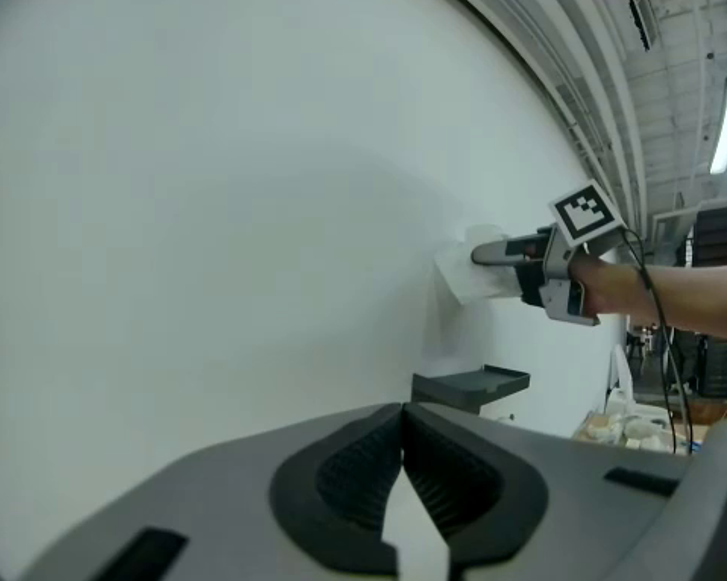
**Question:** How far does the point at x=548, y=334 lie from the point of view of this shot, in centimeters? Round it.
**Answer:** 50cm

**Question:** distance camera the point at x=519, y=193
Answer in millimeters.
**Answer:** 484mm

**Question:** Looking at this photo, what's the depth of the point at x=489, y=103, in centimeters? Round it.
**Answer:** 48cm

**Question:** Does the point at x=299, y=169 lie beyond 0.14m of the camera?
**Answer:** yes

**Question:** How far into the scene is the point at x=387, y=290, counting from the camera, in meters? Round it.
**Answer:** 0.28m

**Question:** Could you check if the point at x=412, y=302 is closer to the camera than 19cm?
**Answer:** no

